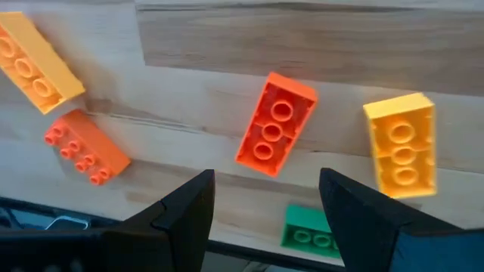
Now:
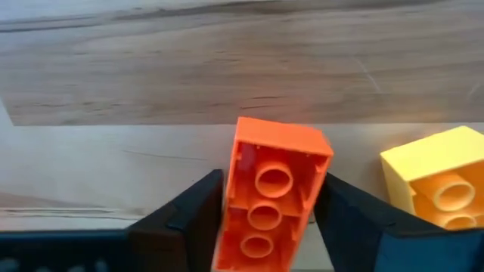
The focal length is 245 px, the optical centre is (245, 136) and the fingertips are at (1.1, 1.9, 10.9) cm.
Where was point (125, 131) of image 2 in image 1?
[207, 75]
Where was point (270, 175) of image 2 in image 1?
[280, 107]
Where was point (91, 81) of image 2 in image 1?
[194, 42]
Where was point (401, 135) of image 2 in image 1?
[380, 95]
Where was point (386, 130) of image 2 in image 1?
[370, 91]
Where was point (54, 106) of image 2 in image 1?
[170, 55]
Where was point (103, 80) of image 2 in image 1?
[201, 42]
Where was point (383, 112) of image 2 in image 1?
[368, 79]
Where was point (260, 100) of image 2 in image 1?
[291, 63]
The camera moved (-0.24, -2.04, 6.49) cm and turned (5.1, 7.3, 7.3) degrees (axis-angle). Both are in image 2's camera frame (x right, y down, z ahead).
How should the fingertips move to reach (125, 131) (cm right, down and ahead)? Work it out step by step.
In image 1: (207, 75)
Lens distortion: small
Corrected for the turn = (207, 75) rotated by (-5.1, -7.3, -7.3) degrees = (169, 104)
Parallax in x = 169 - 125 = 44 px
Pixels from centre = 169 - 245 = -76 px
Depth = (focal length * move right - pixels from centre * move ahead) / parallax = (245 * (-0.24) - (-76) * 6.49) / 44 = (-58.8 - (-493.24)) / 44 = 434.44 / 44 = 9.9 cm
Right of the camera = (x - centre x) * depth / focal length = (125 - 245) * 9.9 / 245 = -4.8 cm
Down from the camera = (y - centre y) * depth / focal length = (131 - 136) * 9.9 / 245 = -0.2 cm
From the fingertips = (right, down, depth) - fingertips = (-4.8, -0.2, 9.9) - (1.1, 1.9, 10.9) = (-5.9, -2.1, -1.0) cm
Would closing now pinch that exact spot? no
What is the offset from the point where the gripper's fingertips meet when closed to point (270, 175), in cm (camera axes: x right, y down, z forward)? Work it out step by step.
In image 1: (280, 107)
Lens distortion: small
Corrected for the turn = (280, 107) rotated by (-5.1, -7.3, -7.3) degrees = (246, 127)
Parallax in y = 127 - 175 = -48 px
Pixels from centre = 127 - 136 = -9 px
Depth = (focal length * move down - pixels from centre * move ahead) / parallax = (245 * (-2.04) - (-9) * 6.49) / (-48) = (-499.8 - (-58.41)) / (-48) = -441.39 / (-48) = 9.2 cm
Right of the camera = (x - centre x) * depth / focal length = (270 - 245) * 9.2 / 245 = 0.9 cm
Down from the camera = (y - centre y) * depth / focal length = (175 - 136) * 9.2 / 245 = 1.5 cm
From the fingertips = (right, down, depth) - fingertips = (0.9, 1.5, 9.2) - (1.1, 1.9, 10.9) = (-0.2, -0.4, -1.7) cm
Would closing now pinch that exact spot? yes
